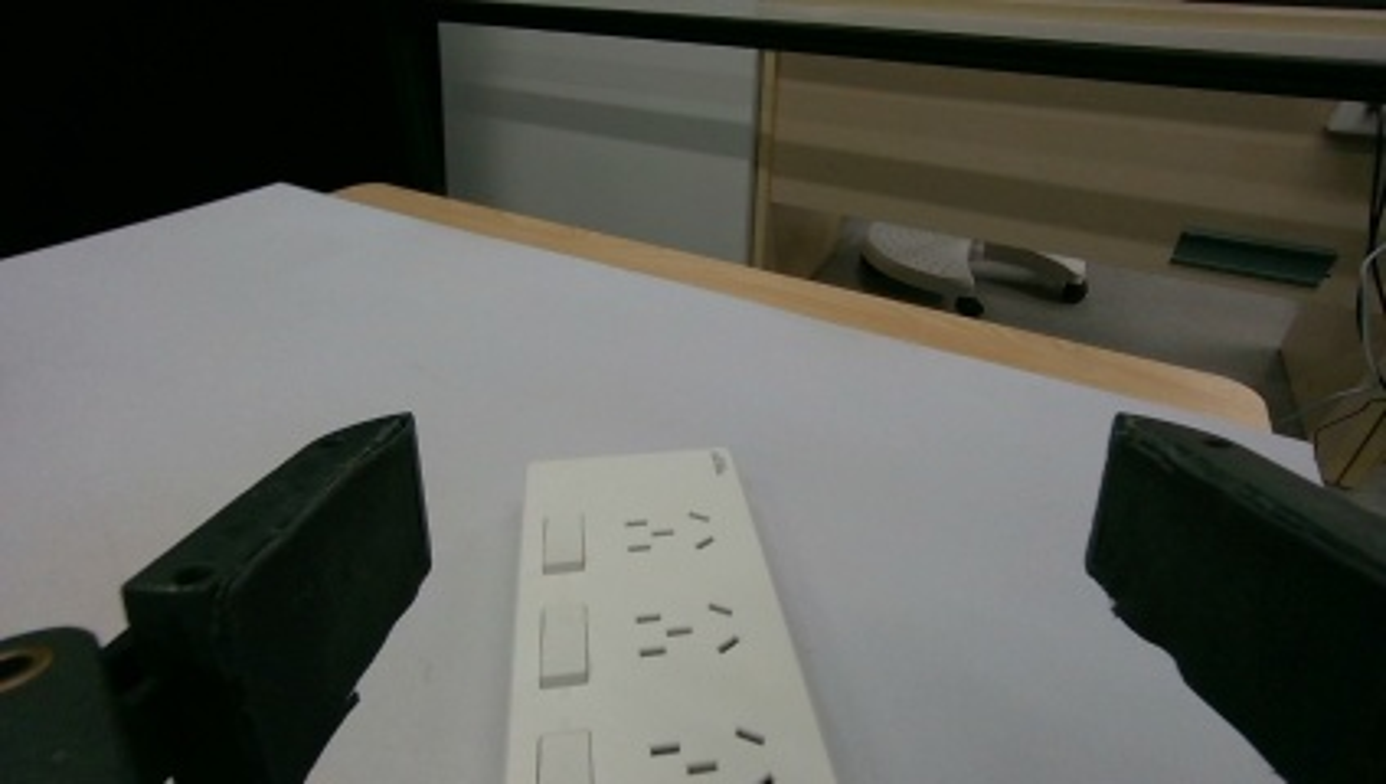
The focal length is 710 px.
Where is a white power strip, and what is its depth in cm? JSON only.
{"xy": [655, 687], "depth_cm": 20.4}
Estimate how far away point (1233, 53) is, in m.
0.842
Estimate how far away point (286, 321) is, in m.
0.443
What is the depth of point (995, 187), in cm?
137.3
